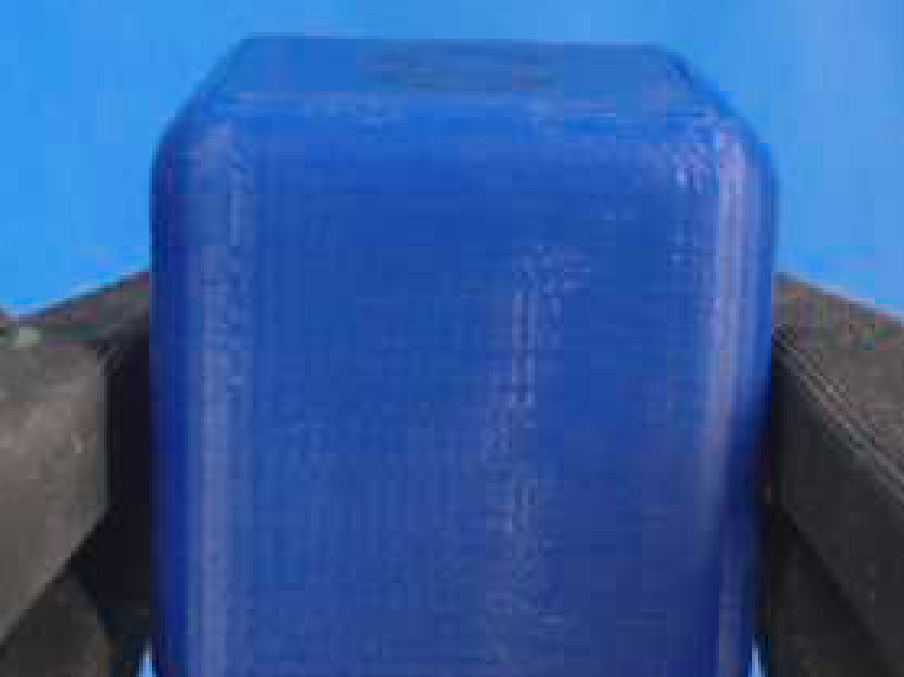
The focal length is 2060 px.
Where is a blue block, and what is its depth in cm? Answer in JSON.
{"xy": [464, 270], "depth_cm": 12.5}
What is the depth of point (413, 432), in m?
0.13
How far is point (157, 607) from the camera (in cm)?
13.2
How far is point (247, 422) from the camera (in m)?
0.13
